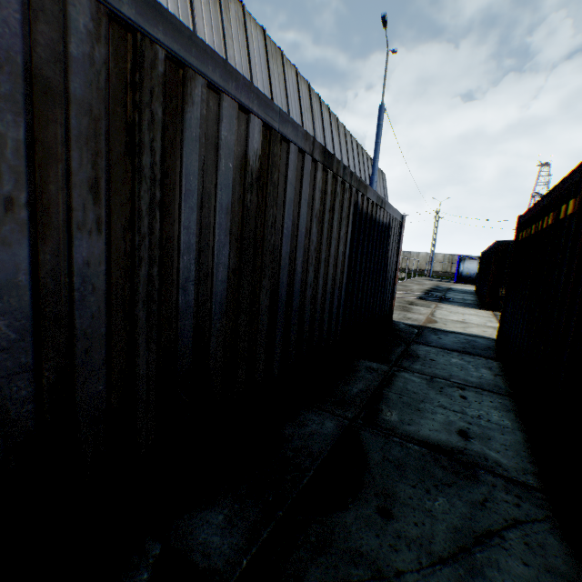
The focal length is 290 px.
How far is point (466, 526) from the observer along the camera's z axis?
2023 mm

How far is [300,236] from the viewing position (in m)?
3.15

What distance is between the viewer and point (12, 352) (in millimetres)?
1200

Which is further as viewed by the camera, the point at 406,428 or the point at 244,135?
the point at 406,428

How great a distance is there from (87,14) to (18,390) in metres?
1.65

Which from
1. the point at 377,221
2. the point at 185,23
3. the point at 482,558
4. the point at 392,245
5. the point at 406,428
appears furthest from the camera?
the point at 185,23

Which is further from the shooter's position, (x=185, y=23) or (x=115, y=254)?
(x=185, y=23)

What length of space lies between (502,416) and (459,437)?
3.17ft

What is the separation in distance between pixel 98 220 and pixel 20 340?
2.02 ft

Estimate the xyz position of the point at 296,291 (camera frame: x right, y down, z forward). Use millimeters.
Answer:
(66, 5, 3240)

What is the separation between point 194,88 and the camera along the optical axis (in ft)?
5.82

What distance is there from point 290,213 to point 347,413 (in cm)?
234

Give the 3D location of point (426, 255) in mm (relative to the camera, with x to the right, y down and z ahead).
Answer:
(21651, -5613, 46656)

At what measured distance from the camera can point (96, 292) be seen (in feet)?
4.76

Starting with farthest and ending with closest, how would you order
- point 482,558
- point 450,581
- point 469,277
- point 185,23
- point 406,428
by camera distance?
point 469,277 > point 185,23 > point 406,428 > point 482,558 > point 450,581

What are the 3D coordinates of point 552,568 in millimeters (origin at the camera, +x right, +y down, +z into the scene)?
(1603, 1703, 1784)

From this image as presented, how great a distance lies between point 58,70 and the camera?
1.22m

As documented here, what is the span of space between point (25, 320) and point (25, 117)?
2.66 feet

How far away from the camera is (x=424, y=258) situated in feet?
154

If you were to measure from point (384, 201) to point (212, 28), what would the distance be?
9.45m

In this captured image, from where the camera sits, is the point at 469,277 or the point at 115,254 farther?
the point at 469,277

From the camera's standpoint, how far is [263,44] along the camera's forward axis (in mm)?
12758

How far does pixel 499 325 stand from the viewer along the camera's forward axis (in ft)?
21.9
